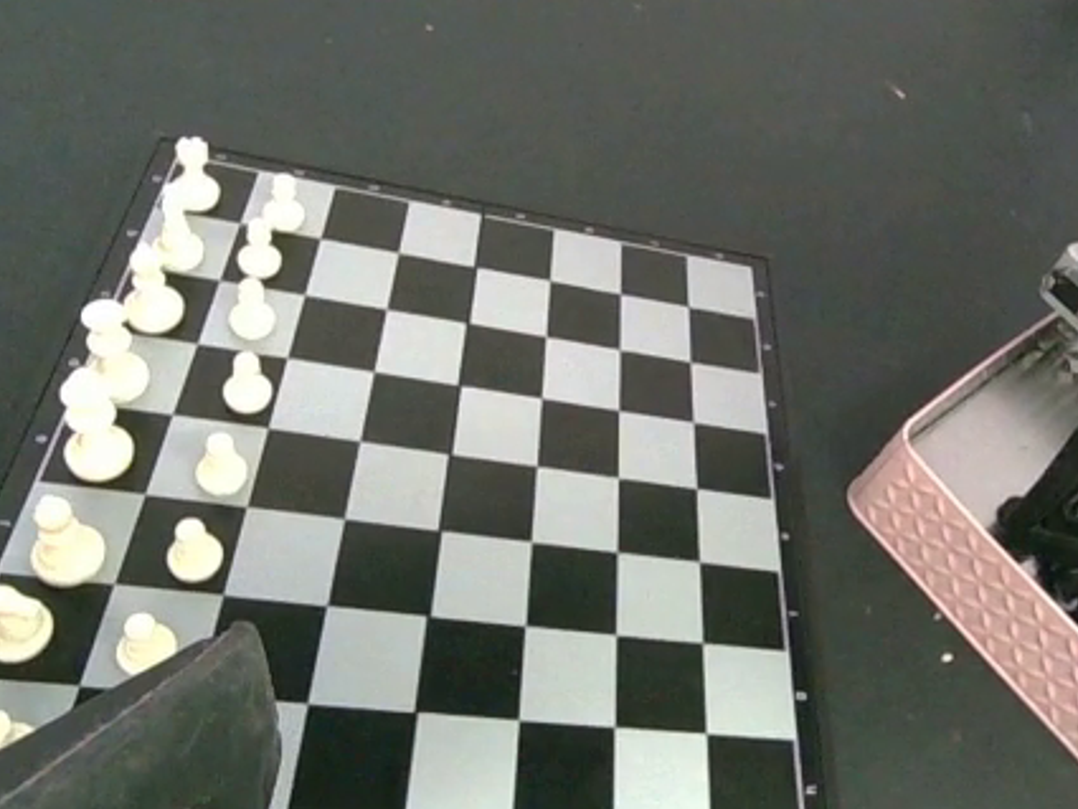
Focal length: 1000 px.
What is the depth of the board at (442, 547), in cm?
33.7
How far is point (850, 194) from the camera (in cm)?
56.4
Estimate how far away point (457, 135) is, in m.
0.493
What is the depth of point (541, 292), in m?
0.427
